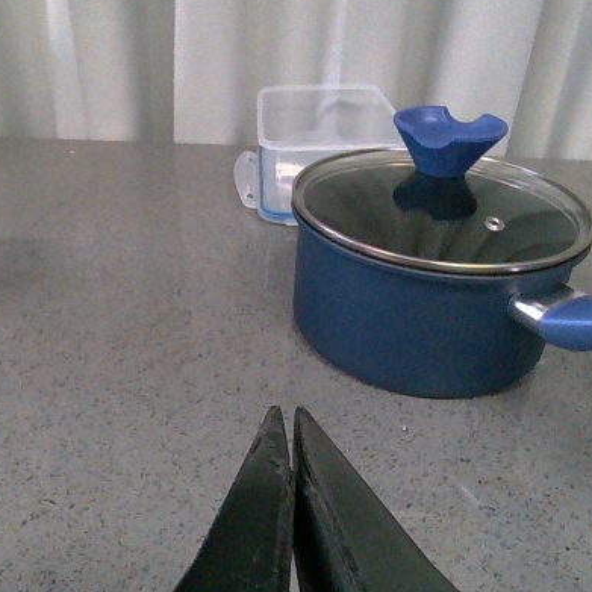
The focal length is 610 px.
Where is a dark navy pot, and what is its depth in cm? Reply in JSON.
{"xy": [436, 273], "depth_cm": 28.3}
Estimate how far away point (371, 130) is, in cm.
68.1
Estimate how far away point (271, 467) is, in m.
0.083
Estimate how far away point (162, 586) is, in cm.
23.6
